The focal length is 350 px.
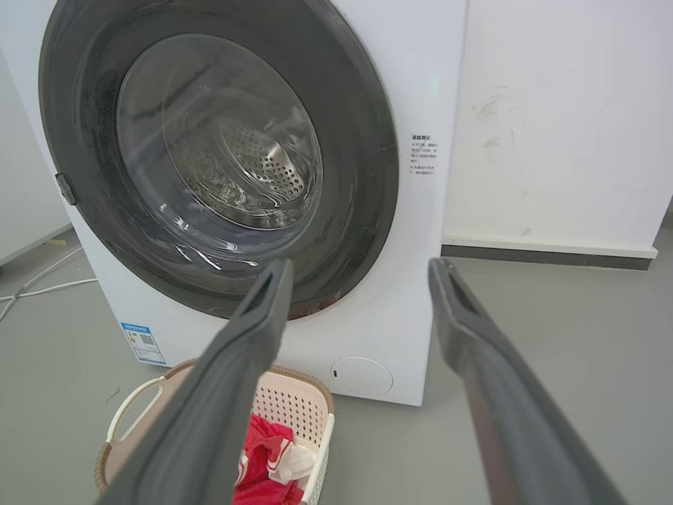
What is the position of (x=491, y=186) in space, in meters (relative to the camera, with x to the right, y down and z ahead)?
(0.451, -0.193, 0.984)

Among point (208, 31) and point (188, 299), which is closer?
point (208, 31)

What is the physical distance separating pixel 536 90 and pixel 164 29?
0.850 m

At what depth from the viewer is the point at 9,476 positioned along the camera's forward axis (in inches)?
23.82

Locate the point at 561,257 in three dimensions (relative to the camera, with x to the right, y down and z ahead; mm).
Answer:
(699, 14, 1035)

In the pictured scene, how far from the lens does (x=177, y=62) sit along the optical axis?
1.444 feet

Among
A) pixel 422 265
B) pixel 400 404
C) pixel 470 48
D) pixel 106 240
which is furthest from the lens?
pixel 470 48

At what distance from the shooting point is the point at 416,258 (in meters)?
0.480

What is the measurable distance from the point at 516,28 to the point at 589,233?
61.5cm

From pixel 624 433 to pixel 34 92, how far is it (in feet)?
3.661

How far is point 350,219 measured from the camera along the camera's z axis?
0.442 m

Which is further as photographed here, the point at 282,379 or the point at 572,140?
the point at 572,140

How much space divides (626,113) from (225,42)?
97.0 centimetres

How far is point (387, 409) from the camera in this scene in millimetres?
682

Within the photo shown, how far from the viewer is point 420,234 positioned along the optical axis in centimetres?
46.0

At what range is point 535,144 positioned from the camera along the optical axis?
904mm

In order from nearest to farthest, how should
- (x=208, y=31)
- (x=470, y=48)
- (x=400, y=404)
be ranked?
1. (x=208, y=31)
2. (x=400, y=404)
3. (x=470, y=48)

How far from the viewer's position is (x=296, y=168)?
510mm

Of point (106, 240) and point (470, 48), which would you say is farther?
point (470, 48)

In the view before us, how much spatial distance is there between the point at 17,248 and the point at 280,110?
1233mm

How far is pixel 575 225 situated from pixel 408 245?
0.801 metres

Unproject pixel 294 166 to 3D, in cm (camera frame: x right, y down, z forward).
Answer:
(-6.3, -12.6, 50.8)

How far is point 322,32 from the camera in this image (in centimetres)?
33.2
